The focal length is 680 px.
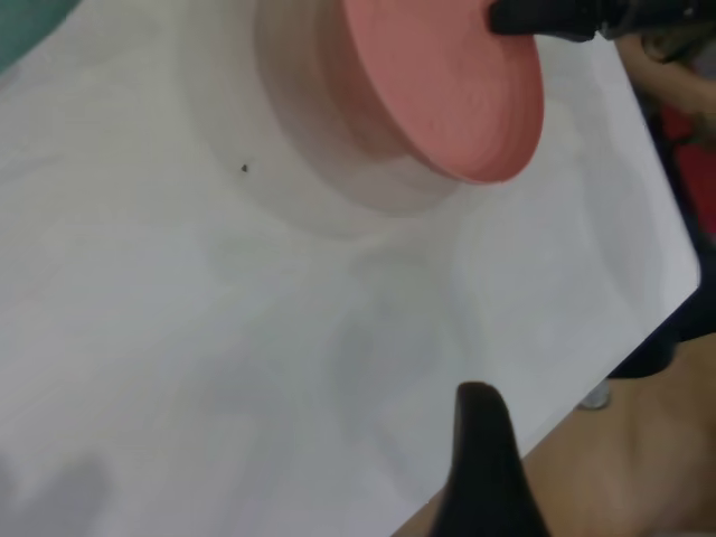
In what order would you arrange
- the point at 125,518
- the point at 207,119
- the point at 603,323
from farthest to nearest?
the point at 603,323
the point at 207,119
the point at 125,518

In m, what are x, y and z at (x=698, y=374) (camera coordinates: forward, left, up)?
(1.804, -0.868, -0.255)

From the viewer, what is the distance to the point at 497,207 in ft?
1.768

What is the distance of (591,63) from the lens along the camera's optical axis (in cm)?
68.4

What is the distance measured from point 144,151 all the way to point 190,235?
0.162ft

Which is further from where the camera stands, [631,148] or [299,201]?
[631,148]

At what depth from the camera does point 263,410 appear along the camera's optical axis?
0.372m

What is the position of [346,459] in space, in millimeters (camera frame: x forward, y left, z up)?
(400, 11, -106)

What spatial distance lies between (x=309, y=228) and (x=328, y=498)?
0.158 m

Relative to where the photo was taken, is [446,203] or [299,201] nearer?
[299,201]

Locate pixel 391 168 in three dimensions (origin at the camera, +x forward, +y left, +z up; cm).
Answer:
(47.4, -1.8, 7.5)

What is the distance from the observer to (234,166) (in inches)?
15.53

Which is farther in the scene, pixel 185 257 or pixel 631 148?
pixel 631 148

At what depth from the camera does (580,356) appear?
566 millimetres

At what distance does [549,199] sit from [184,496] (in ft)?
1.286

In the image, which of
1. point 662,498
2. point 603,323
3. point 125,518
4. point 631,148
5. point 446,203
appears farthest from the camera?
point 662,498

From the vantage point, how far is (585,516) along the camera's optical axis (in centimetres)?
141.8

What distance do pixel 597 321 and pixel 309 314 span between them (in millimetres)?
301

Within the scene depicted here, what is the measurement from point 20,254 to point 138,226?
57 mm

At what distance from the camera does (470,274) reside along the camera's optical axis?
1.648 feet

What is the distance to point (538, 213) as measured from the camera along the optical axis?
57.3 centimetres

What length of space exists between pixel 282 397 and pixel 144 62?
0.649 ft

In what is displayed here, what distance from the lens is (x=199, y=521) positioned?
0.338 meters
